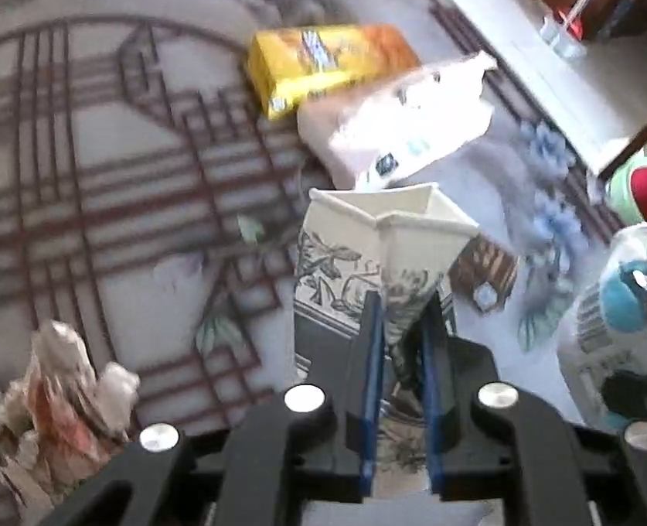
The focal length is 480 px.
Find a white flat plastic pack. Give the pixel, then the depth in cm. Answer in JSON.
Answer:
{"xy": [400, 125], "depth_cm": 32.7}

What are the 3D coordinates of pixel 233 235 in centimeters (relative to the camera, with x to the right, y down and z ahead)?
(-5.7, -1.6, 29.8)

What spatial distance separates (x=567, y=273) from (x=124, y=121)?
1.174ft

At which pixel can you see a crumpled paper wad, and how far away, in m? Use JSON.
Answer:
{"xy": [56, 395], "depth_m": 0.186}

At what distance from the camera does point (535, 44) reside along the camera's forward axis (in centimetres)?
188.9

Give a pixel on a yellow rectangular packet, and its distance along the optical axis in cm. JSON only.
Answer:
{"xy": [324, 58], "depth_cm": 33.4}

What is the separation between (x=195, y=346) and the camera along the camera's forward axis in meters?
0.263

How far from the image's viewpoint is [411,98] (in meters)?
0.319

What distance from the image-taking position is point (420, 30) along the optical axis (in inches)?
17.53

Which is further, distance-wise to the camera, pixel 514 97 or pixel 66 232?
pixel 514 97

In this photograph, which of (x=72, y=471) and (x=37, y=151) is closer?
(x=72, y=471)

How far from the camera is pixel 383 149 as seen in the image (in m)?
0.325

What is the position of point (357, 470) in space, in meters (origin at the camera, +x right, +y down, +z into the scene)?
(0.004, 0.034, 0.073)

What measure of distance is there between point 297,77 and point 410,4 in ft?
0.796

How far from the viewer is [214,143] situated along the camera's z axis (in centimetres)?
32.6

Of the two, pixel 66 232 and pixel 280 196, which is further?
pixel 280 196

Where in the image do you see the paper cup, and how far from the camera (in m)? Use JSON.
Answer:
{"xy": [362, 257], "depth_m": 0.117}

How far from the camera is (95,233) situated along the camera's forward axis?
0.276 m

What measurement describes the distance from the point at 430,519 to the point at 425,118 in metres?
0.278

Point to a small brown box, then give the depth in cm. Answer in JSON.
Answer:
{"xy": [483, 271], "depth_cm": 30.8}

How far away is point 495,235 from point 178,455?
1.034ft

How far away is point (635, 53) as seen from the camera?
217.2 centimetres

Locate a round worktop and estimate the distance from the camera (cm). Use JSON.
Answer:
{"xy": [45, 131], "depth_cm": 29.7}
